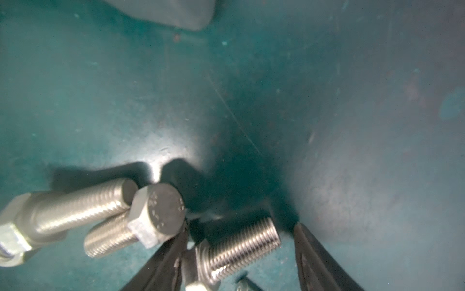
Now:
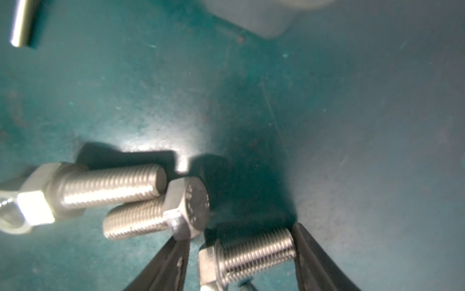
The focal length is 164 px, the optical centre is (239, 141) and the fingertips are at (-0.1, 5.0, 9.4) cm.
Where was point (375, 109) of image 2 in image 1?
[332, 78]
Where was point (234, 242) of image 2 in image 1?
[220, 239]
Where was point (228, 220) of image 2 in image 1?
[210, 220]
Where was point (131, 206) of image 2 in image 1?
[106, 222]
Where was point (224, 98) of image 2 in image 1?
[174, 99]
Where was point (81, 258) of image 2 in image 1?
[81, 279]
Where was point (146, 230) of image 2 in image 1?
[121, 243]
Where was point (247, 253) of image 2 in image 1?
[231, 249]
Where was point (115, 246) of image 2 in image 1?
[108, 262]
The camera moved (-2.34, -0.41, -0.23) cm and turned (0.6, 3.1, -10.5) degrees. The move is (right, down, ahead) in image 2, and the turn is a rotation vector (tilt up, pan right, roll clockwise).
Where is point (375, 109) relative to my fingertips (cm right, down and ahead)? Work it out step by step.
Same point in image 1: (332, 78)
Lens distortion: small
With the camera's turn undone = (332, 78) rotated by (-0.6, -3.1, 10.5) degrees = (330, 98)
Parallax in x = 330 - 375 = -45 px
Pixels from centre = 330 - 239 = 91 px
Depth = (focal length * move right - pixels from centre * move ahead) / parallax = (164 * (-2.34) - 91 * (-0.23)) / (-45) = (-383.76 - (-20.93)) / (-45) = -362.83 / (-45) = 8.1 cm
Right of the camera = (x - centre x) * depth / focal length = (375 - 239) * 8.1 / 164 = 6.7 cm
Down from the camera = (y - centre y) * depth / focal length = (109 - 141) * 8.1 / 164 = -1.6 cm
Offset = (right, down, depth) - fingertips = (6.7, -1.6, 8.1) - (-0.1, 5.0, 9.4) = (6.8, -6.6, -1.3) cm
Would closing now pinch that exact spot? no
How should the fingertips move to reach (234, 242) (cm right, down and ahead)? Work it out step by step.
Same point in image 1: (220, 239)
Lens distortion: small
With the camera's turn undone = (220, 239) rotated by (-0.6, -3.1, 10.5) degrees = (193, 236)
Parallax in x = 193 - 234 = -41 px
Pixels from centre = 193 - 239 = -46 px
Depth = (focal length * move right - pixels from centre * move ahead) / parallax = (164 * (-2.34) - (-46) * (-0.23)) / (-41) = (-383.76 - 10.58) / (-41) = -394.34 / (-41) = 9.6 cm
Right of the camera: about -0.3 cm
Down from the camera: about 5.6 cm
Offset = (right, down, depth) - fingertips = (-0.3, 5.6, 9.6) - (-0.1, 5.0, 9.4) = (-0.2, 0.6, 0.2) cm
Would closing now pinch that exact spot? yes
